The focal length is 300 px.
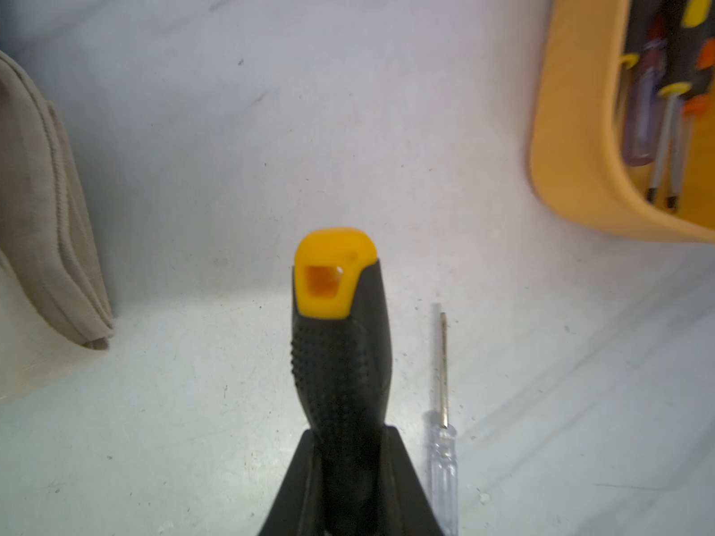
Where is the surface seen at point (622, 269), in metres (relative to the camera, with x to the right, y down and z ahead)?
(0.193, 0.001, 0.230)

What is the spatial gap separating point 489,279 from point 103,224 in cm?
22.7

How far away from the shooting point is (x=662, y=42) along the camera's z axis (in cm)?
19.9

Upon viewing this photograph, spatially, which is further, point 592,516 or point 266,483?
point 592,516

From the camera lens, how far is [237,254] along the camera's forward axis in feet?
0.539

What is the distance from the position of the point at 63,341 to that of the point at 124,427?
5.8 cm

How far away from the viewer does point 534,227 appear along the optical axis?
0.211m

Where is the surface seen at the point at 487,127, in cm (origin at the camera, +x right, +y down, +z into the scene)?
(8.4, -8.5, 20.0)

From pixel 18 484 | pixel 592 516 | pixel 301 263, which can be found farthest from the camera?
pixel 592 516

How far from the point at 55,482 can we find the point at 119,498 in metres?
0.031

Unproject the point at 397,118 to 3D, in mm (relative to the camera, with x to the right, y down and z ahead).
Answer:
(24, -85, 185)

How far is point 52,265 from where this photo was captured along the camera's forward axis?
12.0cm

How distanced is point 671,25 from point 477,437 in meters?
0.270

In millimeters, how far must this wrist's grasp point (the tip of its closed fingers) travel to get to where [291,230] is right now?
109

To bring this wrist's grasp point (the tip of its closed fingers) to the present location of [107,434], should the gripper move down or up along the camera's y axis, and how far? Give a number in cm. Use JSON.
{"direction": "down", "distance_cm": 3.1}

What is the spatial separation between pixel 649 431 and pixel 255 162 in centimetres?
33.9

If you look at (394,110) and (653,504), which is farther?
(653,504)

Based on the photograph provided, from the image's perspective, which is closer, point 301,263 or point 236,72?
point 301,263

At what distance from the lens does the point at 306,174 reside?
0.172m

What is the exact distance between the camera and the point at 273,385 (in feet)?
0.562

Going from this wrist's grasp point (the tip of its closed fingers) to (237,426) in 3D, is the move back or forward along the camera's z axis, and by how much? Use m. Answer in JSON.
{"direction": "forward", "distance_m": 0.072}

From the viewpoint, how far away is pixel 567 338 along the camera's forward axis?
22.1cm

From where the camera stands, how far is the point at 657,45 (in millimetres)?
199

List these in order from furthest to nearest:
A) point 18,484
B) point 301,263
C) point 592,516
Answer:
point 592,516 > point 18,484 > point 301,263

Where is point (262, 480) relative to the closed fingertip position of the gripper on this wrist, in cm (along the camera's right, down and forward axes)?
(-5.1, 6.5, 7.6)

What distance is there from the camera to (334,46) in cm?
17.4

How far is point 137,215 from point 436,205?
17.1cm
